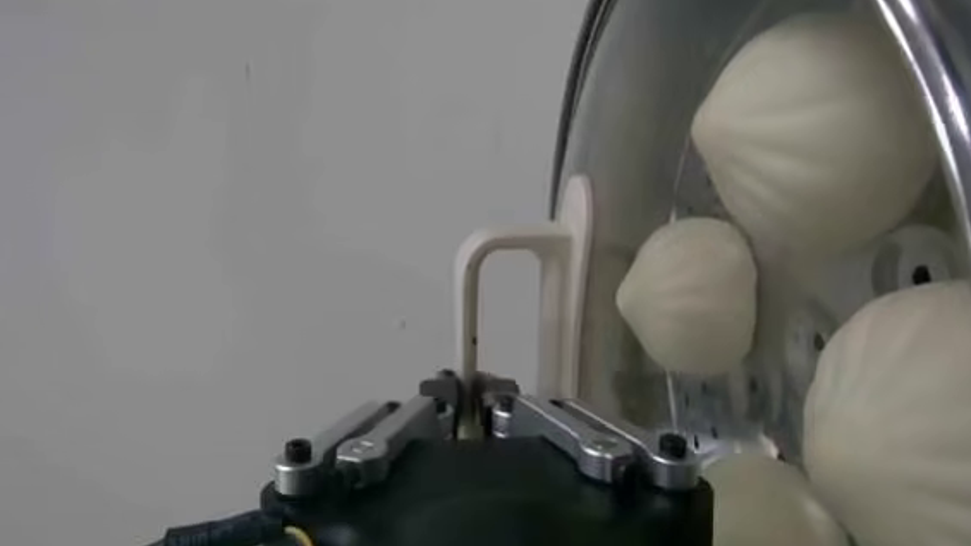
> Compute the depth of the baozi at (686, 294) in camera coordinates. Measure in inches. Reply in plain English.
The camera sees the baozi at (686, 294) at a depth of 9.8 inches.
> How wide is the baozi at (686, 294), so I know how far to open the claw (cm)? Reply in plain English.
The physical width of the baozi at (686, 294) comes out to 6.2 centimeters.
